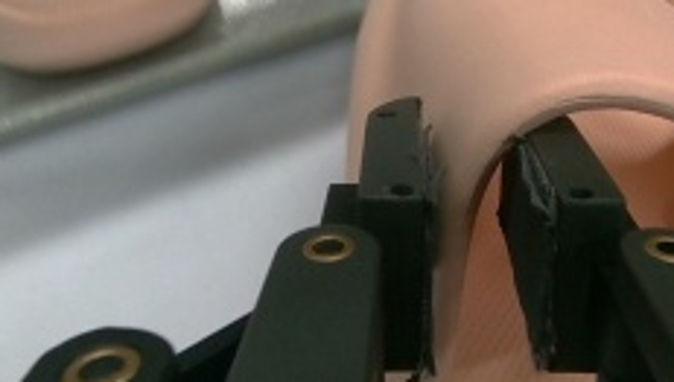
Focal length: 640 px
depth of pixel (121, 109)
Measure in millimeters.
About 235 millimeters from the camera.

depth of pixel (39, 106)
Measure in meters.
0.229 meters.

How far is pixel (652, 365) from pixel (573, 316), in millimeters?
~19 millimeters

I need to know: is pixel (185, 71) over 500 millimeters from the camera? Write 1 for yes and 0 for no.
0

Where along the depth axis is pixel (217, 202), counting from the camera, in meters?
Roughly 0.213 meters from the viewpoint.

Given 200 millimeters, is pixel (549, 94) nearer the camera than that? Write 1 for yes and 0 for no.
1

